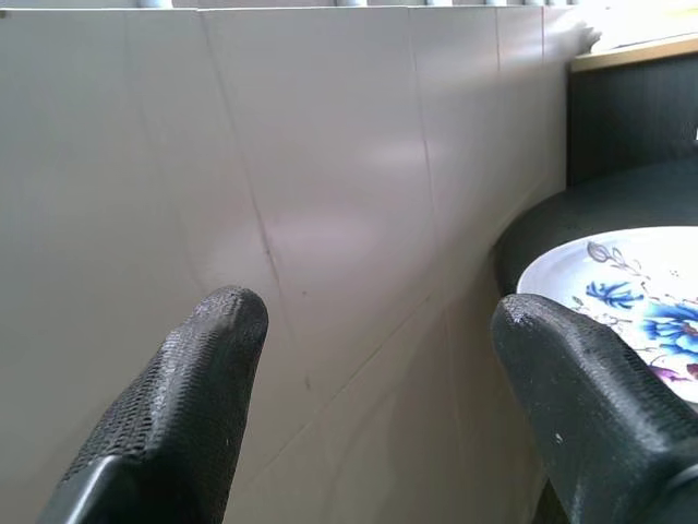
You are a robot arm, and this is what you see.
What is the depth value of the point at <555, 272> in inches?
15.0
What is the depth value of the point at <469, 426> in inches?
21.5
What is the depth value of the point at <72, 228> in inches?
6.4
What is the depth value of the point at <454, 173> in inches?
17.0
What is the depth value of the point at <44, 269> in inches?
6.2
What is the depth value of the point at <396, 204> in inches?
13.9
